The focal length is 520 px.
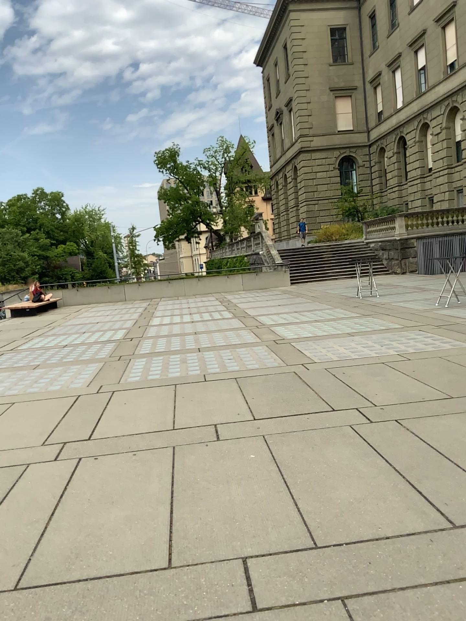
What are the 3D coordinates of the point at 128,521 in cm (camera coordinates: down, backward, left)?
(125, -302, 62)

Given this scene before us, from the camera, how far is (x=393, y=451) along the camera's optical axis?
373cm

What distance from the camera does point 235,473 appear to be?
3.57m

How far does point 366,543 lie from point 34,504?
2.09 metres

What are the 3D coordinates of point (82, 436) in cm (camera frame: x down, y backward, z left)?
(113, -457, 134)

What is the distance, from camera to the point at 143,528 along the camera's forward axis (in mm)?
2926

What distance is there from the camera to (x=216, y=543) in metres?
2.72

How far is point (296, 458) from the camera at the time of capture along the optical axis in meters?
3.73

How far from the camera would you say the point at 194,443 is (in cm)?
420

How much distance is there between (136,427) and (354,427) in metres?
1.96

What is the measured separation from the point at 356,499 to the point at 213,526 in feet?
2.83

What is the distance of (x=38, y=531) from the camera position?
2.99m

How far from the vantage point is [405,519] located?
9.19 ft

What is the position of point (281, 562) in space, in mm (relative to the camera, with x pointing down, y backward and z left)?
(1233, -2504, -231)

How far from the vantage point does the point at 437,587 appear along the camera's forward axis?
2.24 meters
